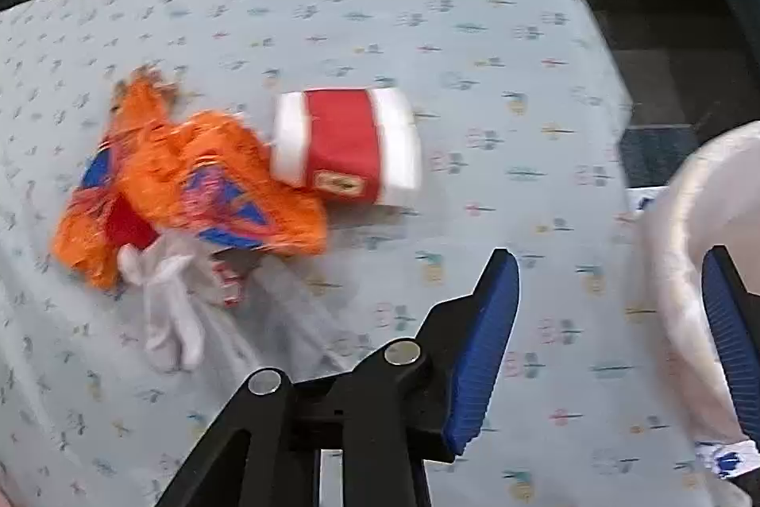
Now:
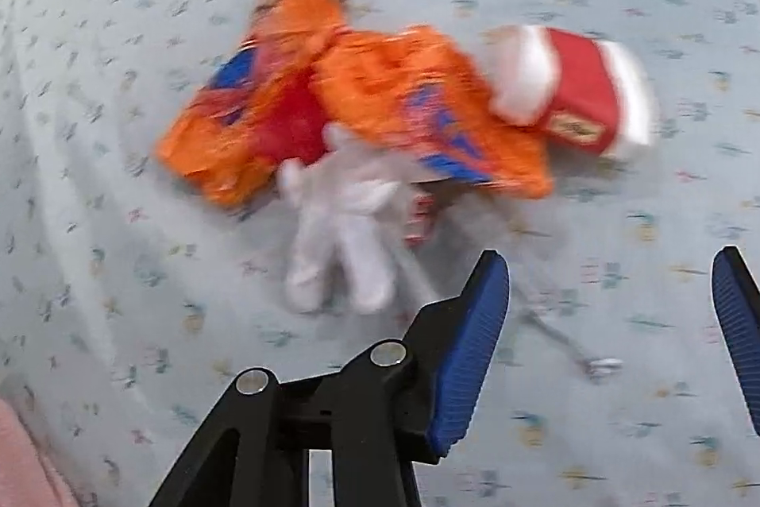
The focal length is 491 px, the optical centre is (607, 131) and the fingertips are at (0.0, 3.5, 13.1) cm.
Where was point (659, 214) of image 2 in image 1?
[445, 253]
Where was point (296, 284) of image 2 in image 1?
[151, 349]
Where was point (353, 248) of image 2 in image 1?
[179, 315]
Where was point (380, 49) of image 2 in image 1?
[169, 141]
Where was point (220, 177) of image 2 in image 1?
[92, 265]
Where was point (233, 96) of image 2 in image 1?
[98, 193]
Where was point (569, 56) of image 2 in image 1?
[326, 115]
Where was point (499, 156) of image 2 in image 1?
[283, 218]
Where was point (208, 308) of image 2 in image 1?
[103, 376]
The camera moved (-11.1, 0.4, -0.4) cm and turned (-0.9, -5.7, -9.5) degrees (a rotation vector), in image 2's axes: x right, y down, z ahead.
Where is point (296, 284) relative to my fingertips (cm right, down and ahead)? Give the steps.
Match in image 1: (151, 349)
Lens distortion: too large to triangulate
Depth ≈ 20.2 cm
Right of the camera ≈ -15.6 cm
Down from the camera ≈ 7.7 cm
From the fingertips = (right, down, depth) − fingertips = (-15.6, 7.7, 20.2) − (0.0, 3.5, 13.1) = (-15.6, 4.2, 7.1) cm
Between the fingers? no
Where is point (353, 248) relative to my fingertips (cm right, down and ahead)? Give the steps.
Match in image 1: (179, 315)
Lens distortion: too large to triangulate
Depth ≈ 20.5 cm
Right of the camera ≈ -12.0 cm
Down from the camera ≈ 5.5 cm
From the fingertips = (right, down, depth) − fingertips = (-12.0, 5.5, 20.5) − (0.0, 3.5, 13.1) = (-12.0, 2.0, 7.4) cm
Between the fingers? no
